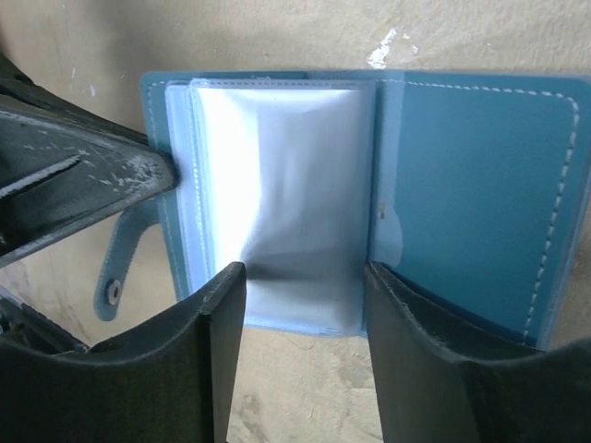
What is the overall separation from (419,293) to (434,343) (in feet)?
0.198

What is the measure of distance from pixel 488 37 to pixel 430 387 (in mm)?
93

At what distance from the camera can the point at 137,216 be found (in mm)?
163

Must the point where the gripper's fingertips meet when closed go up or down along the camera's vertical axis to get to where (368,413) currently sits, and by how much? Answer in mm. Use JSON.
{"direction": "down", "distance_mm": 69}

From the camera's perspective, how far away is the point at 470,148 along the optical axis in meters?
0.108

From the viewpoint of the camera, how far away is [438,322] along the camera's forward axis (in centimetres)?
8.7

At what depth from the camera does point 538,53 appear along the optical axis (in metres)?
0.102

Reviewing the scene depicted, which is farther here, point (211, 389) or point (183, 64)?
point (183, 64)

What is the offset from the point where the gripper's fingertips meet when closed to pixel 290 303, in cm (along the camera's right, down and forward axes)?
(-0.5, 1.3, 0.4)

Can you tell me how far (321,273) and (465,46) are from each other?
85 mm

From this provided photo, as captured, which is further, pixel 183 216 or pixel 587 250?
pixel 183 216

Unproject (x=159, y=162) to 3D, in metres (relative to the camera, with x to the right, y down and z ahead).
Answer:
(-0.049, -0.021, 0.146)

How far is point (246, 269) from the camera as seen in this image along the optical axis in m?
0.153

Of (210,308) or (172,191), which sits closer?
(210,308)

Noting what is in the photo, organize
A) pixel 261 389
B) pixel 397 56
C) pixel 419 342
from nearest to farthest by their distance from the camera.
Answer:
pixel 419 342, pixel 397 56, pixel 261 389

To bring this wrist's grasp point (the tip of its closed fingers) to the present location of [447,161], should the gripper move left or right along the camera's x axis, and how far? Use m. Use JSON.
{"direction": "right", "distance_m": 0.040}

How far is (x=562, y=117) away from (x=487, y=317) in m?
0.060

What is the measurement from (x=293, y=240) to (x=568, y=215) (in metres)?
0.083

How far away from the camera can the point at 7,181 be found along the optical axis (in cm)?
15.4

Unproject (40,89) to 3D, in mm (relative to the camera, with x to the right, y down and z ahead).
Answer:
(-104, -54, 166)

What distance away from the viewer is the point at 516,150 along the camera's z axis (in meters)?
0.101

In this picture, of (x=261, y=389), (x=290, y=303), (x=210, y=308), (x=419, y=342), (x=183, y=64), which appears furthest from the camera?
(x=261, y=389)

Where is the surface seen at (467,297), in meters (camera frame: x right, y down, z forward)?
(0.053, 0.023, 0.120)

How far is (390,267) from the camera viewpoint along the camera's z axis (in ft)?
0.443

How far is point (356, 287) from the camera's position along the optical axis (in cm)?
14.5

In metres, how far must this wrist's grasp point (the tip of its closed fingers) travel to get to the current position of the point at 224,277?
0.035

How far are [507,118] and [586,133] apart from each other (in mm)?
18
